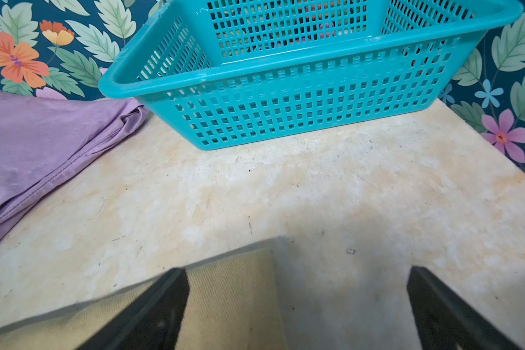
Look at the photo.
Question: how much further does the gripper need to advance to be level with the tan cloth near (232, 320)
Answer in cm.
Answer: 2.2 cm

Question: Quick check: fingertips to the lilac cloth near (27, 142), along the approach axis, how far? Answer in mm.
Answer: 223 mm

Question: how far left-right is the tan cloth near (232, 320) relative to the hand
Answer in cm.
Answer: left: 3.5 cm

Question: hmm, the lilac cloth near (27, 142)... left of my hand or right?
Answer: left

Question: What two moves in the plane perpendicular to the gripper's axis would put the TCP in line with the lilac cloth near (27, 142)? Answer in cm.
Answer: left: 35.8 cm; down: 4.5 cm

